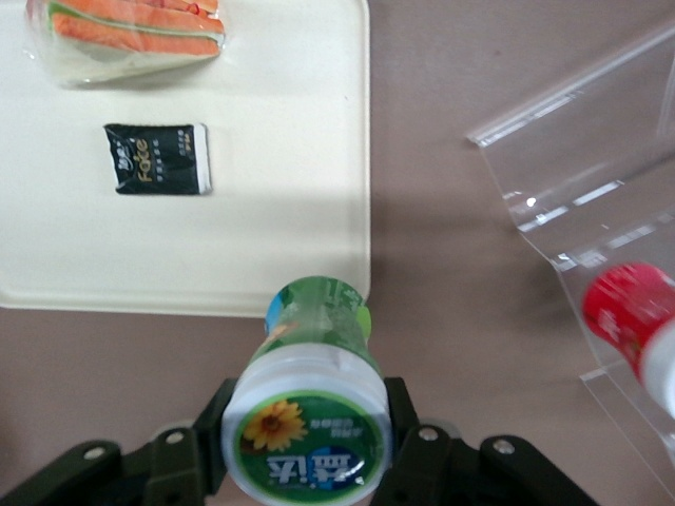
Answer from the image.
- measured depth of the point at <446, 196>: 0.324m
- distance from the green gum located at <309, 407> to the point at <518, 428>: 0.334m
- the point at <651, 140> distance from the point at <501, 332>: 0.184m
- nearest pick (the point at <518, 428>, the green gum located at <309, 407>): the green gum located at <309, 407>
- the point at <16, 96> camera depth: 0.336m
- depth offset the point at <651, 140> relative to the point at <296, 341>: 0.157m
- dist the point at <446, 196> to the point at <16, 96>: 0.365m
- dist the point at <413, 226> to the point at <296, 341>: 0.216m
